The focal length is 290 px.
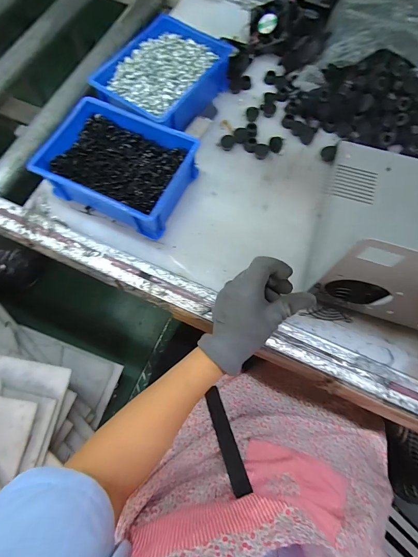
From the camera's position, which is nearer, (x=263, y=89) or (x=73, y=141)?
(x=73, y=141)

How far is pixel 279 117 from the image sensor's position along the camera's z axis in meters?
0.495

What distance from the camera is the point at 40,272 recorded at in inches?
48.16

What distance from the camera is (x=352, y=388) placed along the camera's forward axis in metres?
0.365

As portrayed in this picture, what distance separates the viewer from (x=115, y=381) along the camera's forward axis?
3.027ft

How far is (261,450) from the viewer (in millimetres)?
418

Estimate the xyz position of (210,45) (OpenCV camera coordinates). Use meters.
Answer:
(0.002, -0.389, 0.487)

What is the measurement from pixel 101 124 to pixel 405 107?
0.468 metres

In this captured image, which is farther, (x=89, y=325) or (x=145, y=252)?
(x=89, y=325)

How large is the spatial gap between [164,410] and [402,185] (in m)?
0.447

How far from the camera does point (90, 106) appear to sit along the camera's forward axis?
43.0 centimetres

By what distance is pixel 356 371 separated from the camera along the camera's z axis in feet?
1.205

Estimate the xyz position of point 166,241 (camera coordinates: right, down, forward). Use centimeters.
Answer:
(-6.2, -5.5, 42.7)

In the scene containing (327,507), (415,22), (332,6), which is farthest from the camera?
(332,6)

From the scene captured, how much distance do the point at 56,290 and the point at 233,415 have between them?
3.734 feet

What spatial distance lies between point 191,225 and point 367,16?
42.9 cm

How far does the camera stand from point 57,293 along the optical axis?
4.370 ft

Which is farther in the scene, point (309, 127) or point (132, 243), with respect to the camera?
point (309, 127)

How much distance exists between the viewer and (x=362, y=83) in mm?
459

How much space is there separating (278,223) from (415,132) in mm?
256

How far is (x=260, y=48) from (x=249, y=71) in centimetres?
4.4

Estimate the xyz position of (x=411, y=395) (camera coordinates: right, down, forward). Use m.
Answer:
(0.246, 0.142, 0.358)

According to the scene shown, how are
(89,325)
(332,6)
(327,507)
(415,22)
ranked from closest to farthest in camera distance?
1. (327,507)
2. (415,22)
3. (332,6)
4. (89,325)
